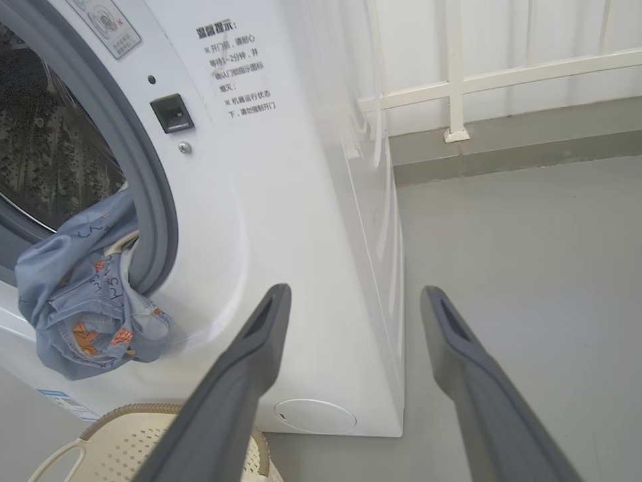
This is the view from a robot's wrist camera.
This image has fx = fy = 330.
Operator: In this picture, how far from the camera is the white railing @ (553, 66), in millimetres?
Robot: 752 millimetres
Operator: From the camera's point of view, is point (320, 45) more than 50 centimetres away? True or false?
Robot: false
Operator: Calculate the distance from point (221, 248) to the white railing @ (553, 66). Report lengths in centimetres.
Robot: 92.9 centimetres
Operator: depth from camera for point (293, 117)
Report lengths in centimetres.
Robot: 18.0 centimetres
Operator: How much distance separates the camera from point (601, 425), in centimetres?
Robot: 35.5 centimetres
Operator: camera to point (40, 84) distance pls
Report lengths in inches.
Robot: 19.4 inches
